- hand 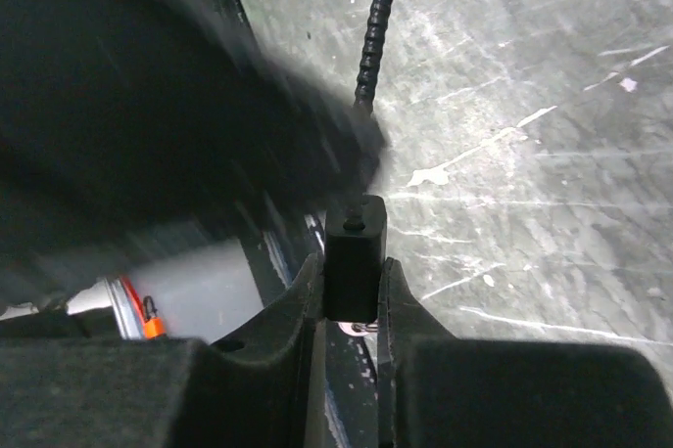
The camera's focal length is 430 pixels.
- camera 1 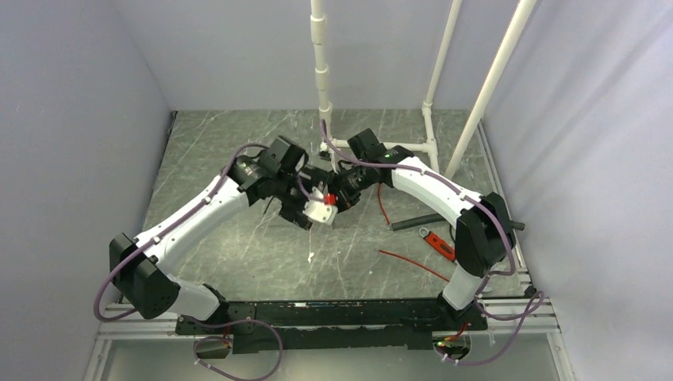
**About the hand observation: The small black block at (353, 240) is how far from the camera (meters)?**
0.121

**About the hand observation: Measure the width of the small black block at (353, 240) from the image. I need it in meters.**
0.017

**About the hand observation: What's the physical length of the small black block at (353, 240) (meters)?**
0.039

